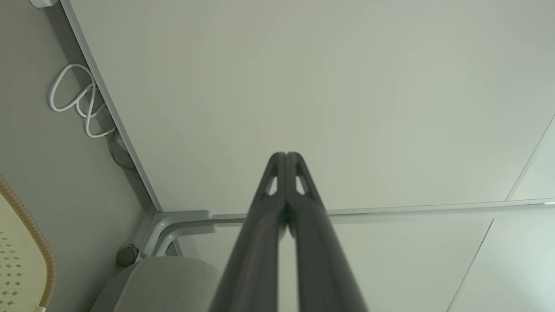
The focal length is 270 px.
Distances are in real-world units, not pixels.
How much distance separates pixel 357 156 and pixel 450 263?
70.5 centimetres

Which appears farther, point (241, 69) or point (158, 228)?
point (158, 228)

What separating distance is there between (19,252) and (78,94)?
1.359ft

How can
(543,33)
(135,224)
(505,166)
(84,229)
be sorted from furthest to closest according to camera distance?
(135,224) → (505,166) → (84,229) → (543,33)

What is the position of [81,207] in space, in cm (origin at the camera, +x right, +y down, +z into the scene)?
(-48.1, 12.6, 66.9)

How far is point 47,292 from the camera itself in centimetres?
40.0

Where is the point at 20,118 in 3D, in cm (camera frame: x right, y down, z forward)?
(-50.0, -7.2, 51.6)

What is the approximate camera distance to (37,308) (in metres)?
0.385

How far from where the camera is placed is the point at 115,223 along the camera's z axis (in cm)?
79.4

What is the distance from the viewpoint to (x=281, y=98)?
0.647 m

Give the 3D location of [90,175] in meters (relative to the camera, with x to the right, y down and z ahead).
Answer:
(-0.483, 0.050, 0.701)

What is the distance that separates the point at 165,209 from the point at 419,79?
859 millimetres

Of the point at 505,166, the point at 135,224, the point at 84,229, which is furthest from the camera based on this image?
the point at 135,224

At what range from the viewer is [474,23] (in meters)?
0.523

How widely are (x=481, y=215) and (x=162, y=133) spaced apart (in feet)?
3.437

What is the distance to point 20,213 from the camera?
36.6 cm

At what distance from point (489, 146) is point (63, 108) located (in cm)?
111.0

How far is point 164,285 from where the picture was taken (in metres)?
0.639

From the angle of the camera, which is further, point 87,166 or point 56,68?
point 87,166

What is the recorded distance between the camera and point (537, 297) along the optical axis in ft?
3.830

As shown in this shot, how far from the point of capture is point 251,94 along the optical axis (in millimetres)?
643

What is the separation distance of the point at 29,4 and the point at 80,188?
41.8 cm

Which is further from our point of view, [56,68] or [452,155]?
[452,155]
